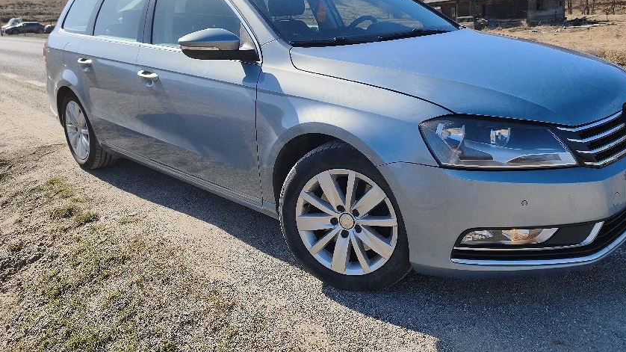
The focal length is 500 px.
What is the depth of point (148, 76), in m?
2.763
